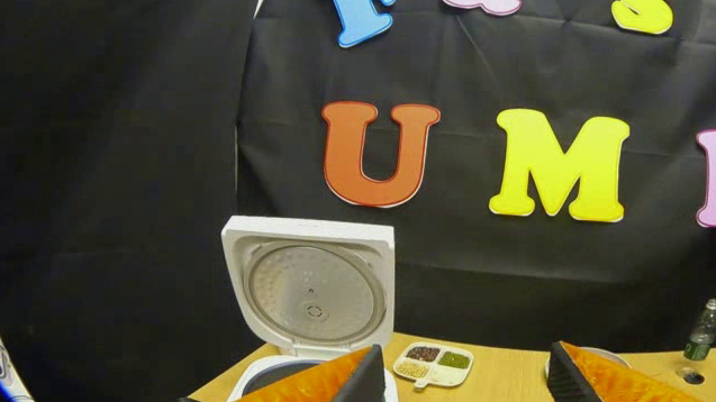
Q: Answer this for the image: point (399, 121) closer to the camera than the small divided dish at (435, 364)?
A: No
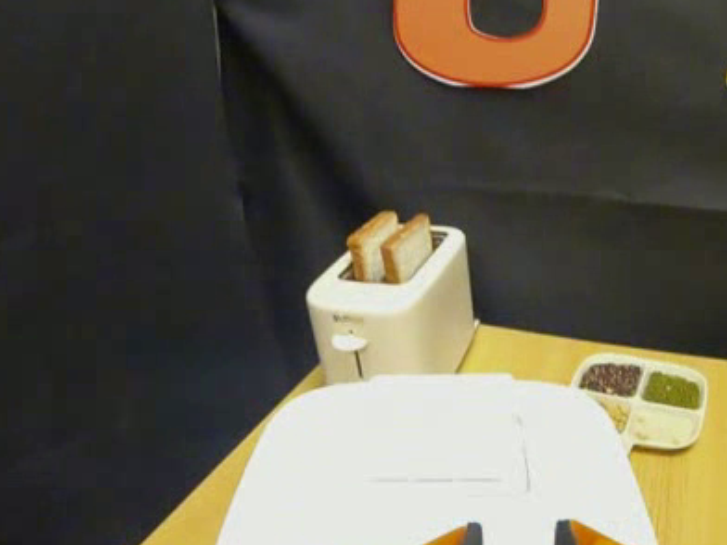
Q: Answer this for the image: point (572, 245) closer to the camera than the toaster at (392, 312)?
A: No
